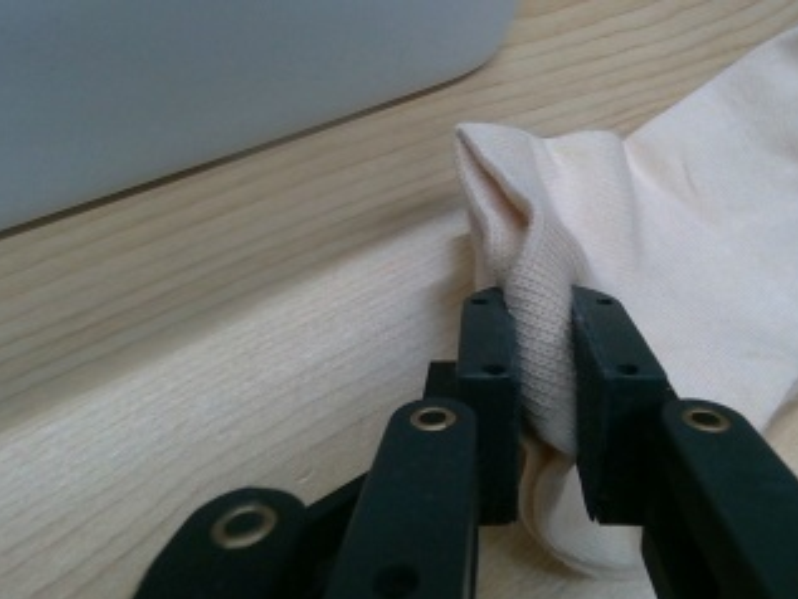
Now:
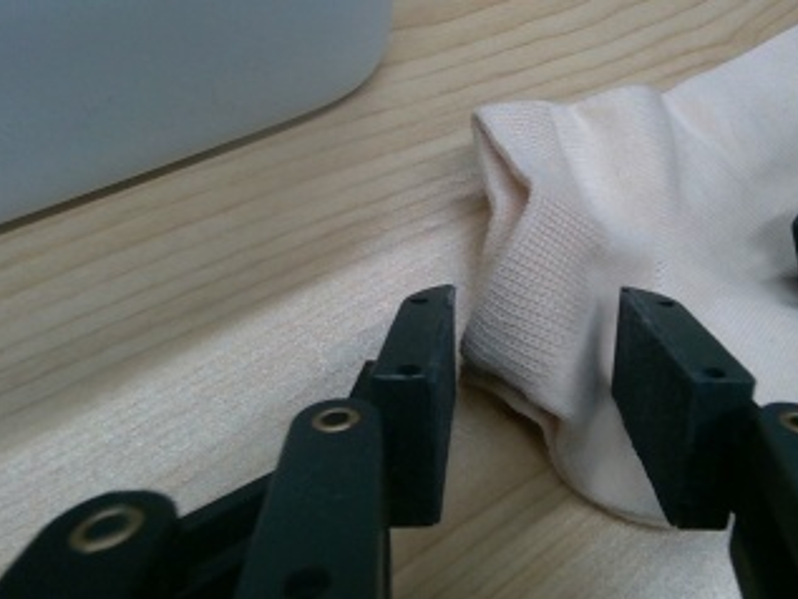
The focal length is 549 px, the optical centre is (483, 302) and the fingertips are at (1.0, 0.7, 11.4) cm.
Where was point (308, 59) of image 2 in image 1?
[463, 35]
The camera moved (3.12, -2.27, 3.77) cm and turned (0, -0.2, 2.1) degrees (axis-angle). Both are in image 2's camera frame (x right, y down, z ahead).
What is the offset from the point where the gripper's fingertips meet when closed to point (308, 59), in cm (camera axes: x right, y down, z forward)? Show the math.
Match in image 1: (463, 35)
Lens distortion: small
Corrected for the turn = (463, 35) rotated by (0, 0.2, -2.1) degrees = (455, 36)
Shift in x = 455 - 308 = 147 px
Pixels from centre = 455 - 483 = -28 px
Depth = (focal length · move right - pixels from centre · move ahead) / shift = (549 · 3.12 - (-28) · 3.77) / 147 = (1712.88 - (-105.56)) / 147 = 1818.44 / 147 = 12.4 cm
Right of the camera = (x - centre x) · depth / focal length = (308 - 483) · 12.4 / 549 = -4.0 cm
Down from the camera = (y - centre y) · depth / focal length = (59 - 302) · 12.4 / 549 = -5.5 cm
From the fingertips = (right, down, depth) - fingertips = (-4.0, -5.5, 12.4) - (1.0, 0.7, 11.4) = (-5.0, -6.2, 1.0) cm
Between the fingers? no
